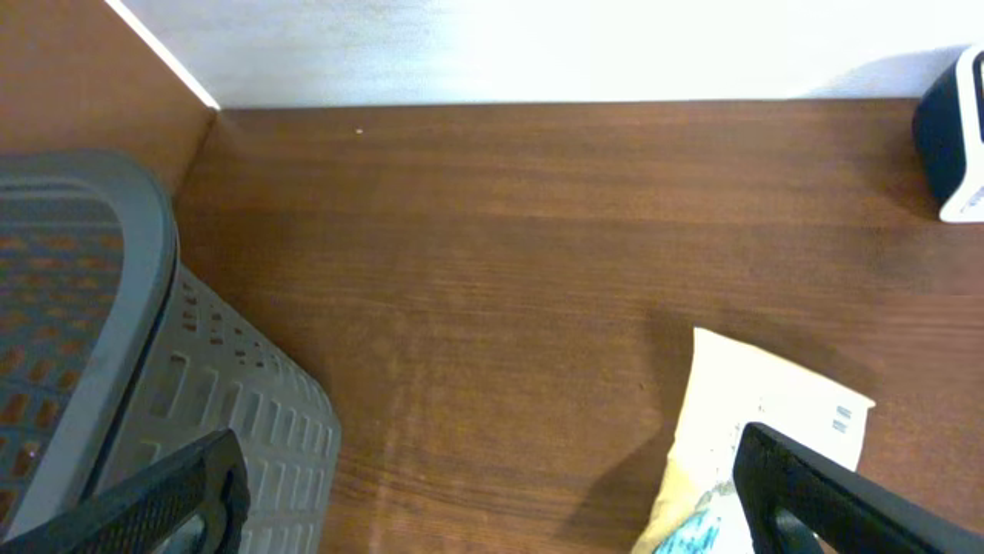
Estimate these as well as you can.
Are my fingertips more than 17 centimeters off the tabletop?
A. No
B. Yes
B.
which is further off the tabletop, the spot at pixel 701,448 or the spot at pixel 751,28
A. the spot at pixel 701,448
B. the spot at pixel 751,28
B.
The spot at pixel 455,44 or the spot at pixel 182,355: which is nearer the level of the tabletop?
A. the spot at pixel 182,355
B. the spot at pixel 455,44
B.
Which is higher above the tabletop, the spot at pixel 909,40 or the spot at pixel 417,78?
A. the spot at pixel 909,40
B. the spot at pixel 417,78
A.
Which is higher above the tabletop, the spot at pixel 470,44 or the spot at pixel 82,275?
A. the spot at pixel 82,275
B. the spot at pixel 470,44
A.
